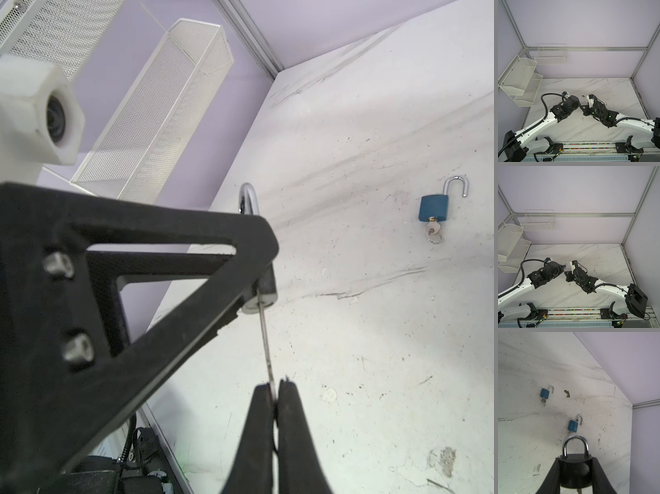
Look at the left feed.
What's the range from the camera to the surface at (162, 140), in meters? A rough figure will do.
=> ~0.43 m.
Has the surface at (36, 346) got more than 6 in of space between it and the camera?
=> No.
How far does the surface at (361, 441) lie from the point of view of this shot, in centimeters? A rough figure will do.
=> ~24 cm.
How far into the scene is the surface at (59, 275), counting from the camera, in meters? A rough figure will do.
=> ~0.07 m.
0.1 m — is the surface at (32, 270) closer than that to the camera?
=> Yes.
